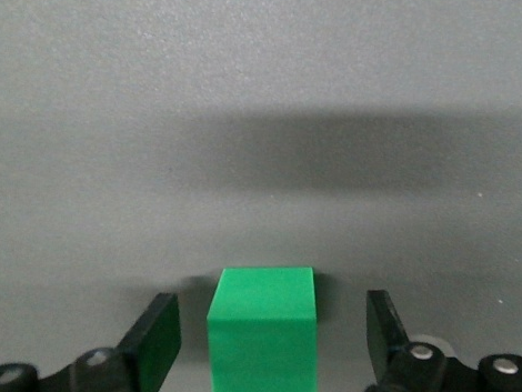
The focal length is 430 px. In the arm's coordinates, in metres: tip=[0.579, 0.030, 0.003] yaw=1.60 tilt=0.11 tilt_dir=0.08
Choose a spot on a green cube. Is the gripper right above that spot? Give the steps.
Green cube: pixel (263, 337)
Going straight down, the gripper lands at: (274, 328)
Offset right in the image ≈ -0.002 m
Offset up in the image ≈ 0.014 m (measured parallel to the ground, though from here the point appears below the landing spot)
Image right, in the arm's axes = (cos(yaw), sin(yaw)) = (cos(1.60), sin(1.60)) = (-0.029, 1.000)
Image up, in the arm's axes = (-sin(yaw), cos(yaw)) = (-1.000, -0.029)
Move = offset right × image right + offset up × image up = -0.002 × (-0.029, 1.000) + 0.014 × (-1.000, -0.029) = (-0.014, -0.002) m
Goal = tip + move = (0.579, 0.030) + (-0.014, -0.002) = (0.565, 0.028) m
Length of the move = √((-0.014)² + (-0.002)²) = 0.014 m
Lined up (within 0.02 m)? 0.014 < 0.02, so yes
